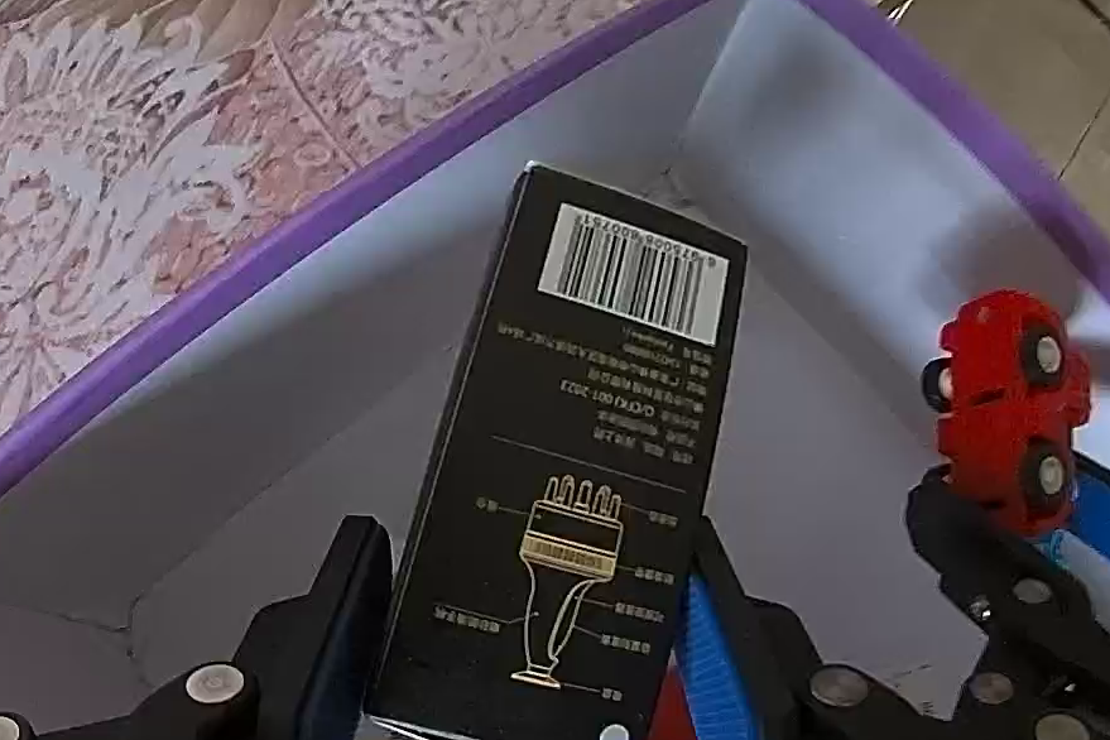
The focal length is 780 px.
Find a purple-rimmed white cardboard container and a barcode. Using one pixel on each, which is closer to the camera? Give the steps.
Purple-rimmed white cardboard container: pixel (331, 234), depth ≈ 13.2 cm
Barcode: pixel (632, 272), depth ≈ 11.2 cm
Depths: 11.2 < 13.2
Closer to the camera: barcode
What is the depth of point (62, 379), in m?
0.221
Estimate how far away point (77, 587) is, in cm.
15.9
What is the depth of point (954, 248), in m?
0.187
